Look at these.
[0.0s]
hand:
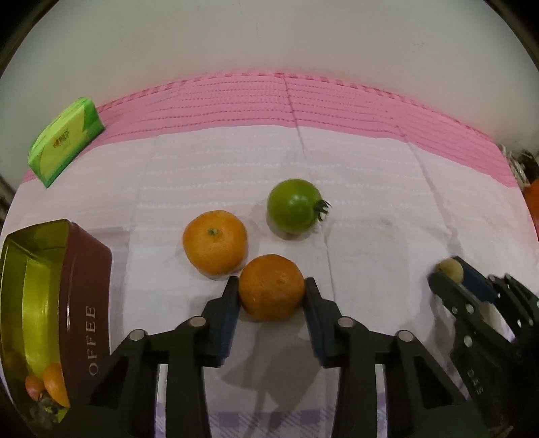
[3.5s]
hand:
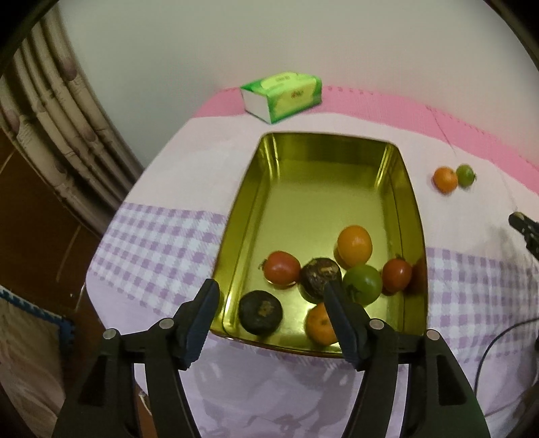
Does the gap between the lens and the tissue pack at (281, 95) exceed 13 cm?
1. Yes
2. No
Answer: 1
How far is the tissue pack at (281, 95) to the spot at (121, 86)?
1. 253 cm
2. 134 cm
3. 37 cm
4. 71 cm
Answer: 4
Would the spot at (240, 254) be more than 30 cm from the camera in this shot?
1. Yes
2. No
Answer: 2
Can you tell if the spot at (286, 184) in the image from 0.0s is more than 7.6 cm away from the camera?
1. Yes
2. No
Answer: 1
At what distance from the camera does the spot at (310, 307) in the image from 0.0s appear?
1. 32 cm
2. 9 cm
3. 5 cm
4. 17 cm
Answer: 2
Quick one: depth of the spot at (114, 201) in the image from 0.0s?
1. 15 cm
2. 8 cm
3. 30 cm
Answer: 1
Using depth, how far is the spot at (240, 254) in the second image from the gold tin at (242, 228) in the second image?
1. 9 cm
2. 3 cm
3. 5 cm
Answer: 2
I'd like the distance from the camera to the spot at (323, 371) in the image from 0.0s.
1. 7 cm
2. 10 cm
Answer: 2
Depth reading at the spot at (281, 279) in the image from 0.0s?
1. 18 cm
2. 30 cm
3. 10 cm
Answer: 3
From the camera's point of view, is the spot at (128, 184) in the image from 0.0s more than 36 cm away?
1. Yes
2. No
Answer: 2
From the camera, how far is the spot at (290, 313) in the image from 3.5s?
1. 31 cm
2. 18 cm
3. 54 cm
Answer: 2
